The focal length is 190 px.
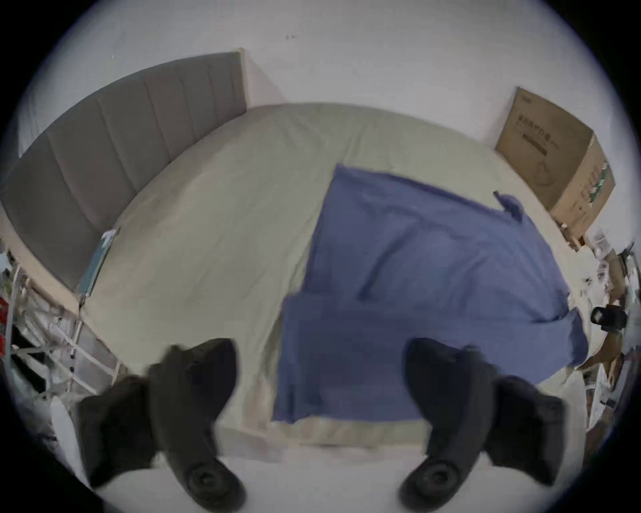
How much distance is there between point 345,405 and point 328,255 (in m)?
0.17

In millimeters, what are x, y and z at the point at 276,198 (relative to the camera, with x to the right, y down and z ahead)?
(-73, -97, 300)

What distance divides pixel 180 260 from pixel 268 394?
216 mm

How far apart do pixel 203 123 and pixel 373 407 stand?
91.1 cm

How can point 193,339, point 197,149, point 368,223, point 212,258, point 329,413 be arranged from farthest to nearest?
point 197,149
point 368,223
point 212,258
point 193,339
point 329,413

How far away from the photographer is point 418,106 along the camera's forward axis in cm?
69.7

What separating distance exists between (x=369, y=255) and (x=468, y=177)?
1.451ft

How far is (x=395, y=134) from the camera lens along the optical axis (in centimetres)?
51.6

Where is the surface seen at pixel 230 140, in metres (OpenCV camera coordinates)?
(-0.283, -0.364, 0.477)

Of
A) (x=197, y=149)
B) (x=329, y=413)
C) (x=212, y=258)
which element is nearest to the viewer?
(x=329, y=413)

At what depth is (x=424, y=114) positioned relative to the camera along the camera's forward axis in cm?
72.4

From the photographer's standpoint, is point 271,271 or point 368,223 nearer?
point 271,271

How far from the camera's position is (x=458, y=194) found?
0.34 m

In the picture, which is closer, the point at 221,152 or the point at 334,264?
the point at 334,264

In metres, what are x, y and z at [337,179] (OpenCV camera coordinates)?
(0.031, -0.146, 0.335)

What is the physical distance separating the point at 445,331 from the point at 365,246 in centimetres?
14.8

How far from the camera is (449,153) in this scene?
487 millimetres

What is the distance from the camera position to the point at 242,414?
131 mm

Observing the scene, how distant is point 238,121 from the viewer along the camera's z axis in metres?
0.62

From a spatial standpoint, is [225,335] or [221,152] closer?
[225,335]

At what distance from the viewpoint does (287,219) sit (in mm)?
274

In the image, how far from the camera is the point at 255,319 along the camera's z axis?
18.9 cm

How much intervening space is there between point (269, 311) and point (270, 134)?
20.66 inches
